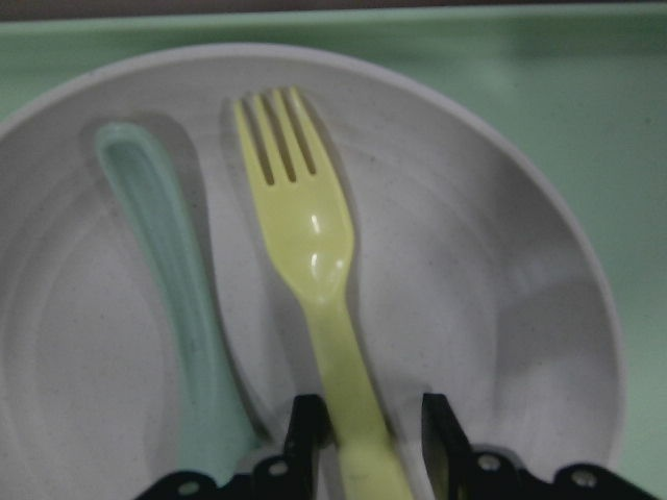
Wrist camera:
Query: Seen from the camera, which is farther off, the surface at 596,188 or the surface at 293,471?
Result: surface at 596,188
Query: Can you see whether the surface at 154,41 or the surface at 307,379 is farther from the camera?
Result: surface at 307,379
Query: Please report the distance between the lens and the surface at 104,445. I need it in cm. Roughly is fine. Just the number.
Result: 16
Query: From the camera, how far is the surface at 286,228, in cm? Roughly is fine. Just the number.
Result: 14
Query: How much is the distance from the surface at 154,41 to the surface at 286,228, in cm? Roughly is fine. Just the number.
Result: 6
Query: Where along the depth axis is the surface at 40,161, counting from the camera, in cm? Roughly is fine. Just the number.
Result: 13
